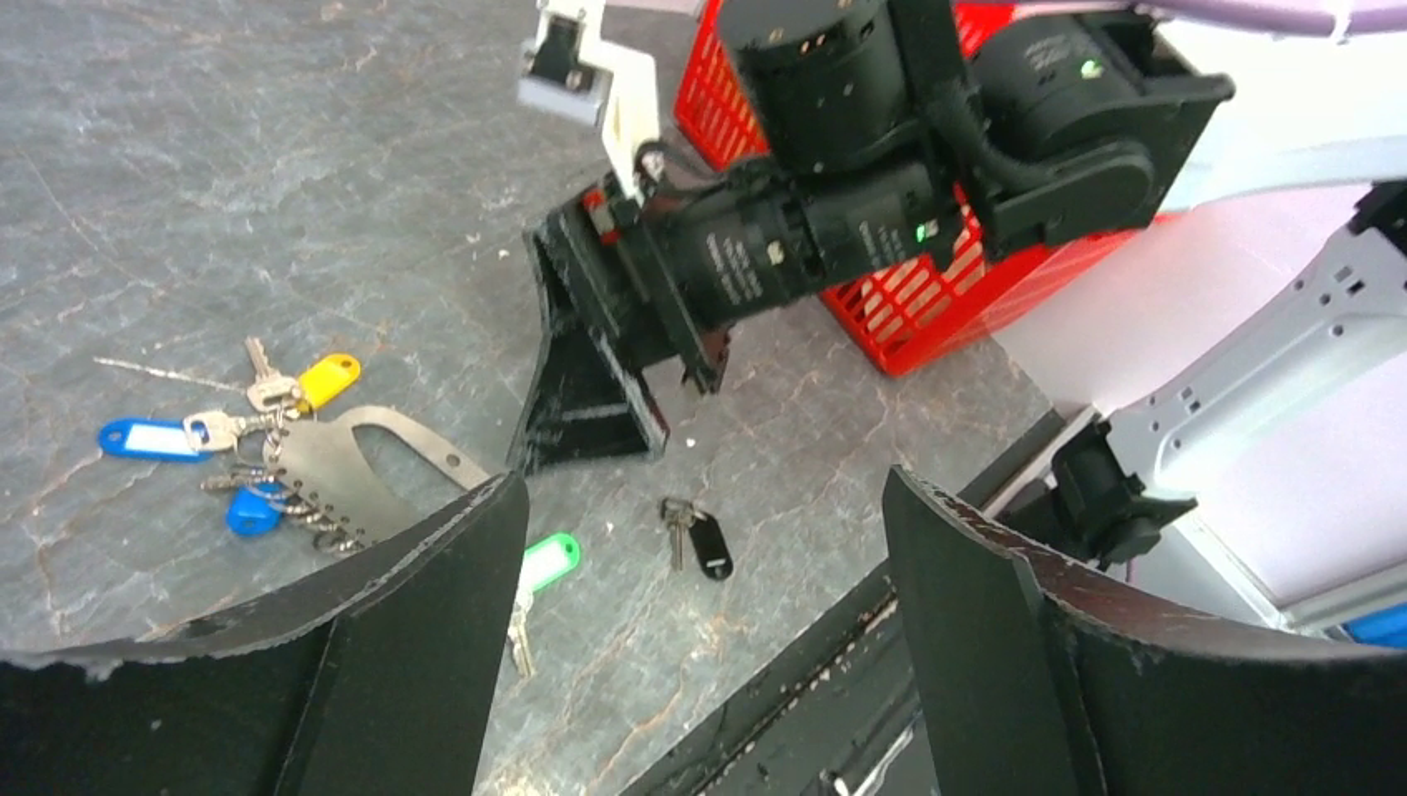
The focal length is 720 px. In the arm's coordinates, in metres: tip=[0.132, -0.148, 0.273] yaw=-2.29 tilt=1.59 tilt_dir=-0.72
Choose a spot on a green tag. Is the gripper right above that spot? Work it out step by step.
Green tag: pixel (555, 556)
Going straight down, the gripper lands at: (456, 776)
Gap right in the picture ≈ 0.029 m
Gap up in the picture ≈ 0.117 m
Picture right, in the arm's axes = (cos(yaw), sin(yaw)) = (cos(-2.29), sin(-2.29)) = (-0.659, -0.752)
Picture up, in the arm's axes = (-sin(yaw), cos(yaw)) = (0.752, -0.659)
Move = gap right * picture right + gap up * picture up = 0.029 * (-0.659, -0.752) + 0.117 * (0.752, -0.659) = (0.069, -0.099) m
Target = tip + move = (0.132, -0.148) + (0.069, -0.099) = (0.201, -0.247) m
Length of the move = sqrt(0.069^2 + (-0.099)^2) = 0.121 m
Lined up (within 0.02 m)? 0.121 >= 0.02, so no
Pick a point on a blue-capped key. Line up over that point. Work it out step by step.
Blue-capped key: pixel (133, 438)
Going straight down, the gripper lands at: (456, 776)
Gap right in the picture ≈ -0.187 m
Gap up in the picture ≈ 0.131 m
Picture right, in the arm's axes = (cos(yaw), sin(yaw)) = (cos(-2.29), sin(-2.29)) = (-0.659, -0.752)
Picture up, in the arm's axes = (-sin(yaw), cos(yaw)) = (0.752, -0.659)
Move = gap right * picture right + gap up * picture up = -0.187 * (-0.659, -0.752) + 0.131 * (0.752, -0.659) = (0.222, 0.054) m
Target = tip + move = (0.132, -0.148) + (0.222, 0.054) = (0.354, -0.094) m
Length of the move = sqrt(0.222^2 + 0.054^2) = 0.228 m
Lined up to begin with (within 0.02 m)? 0.228 >= 0.02, so no
